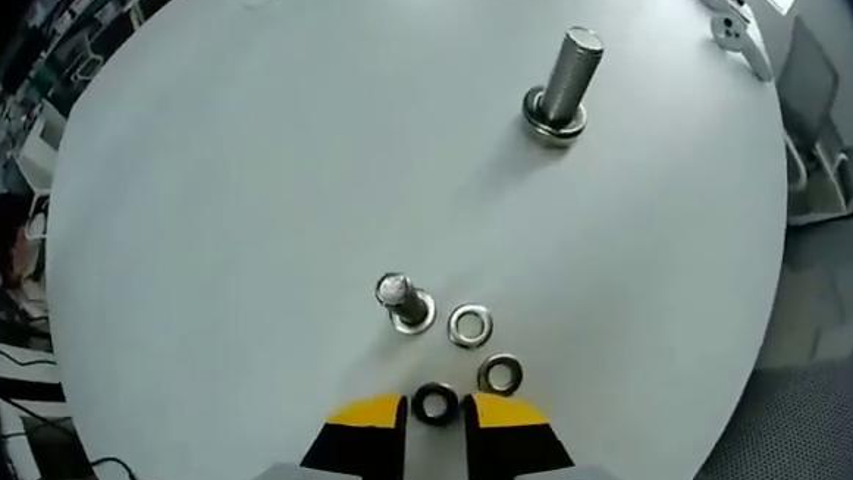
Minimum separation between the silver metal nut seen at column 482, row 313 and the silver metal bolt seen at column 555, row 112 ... 88 millimetres
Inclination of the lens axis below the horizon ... 71°
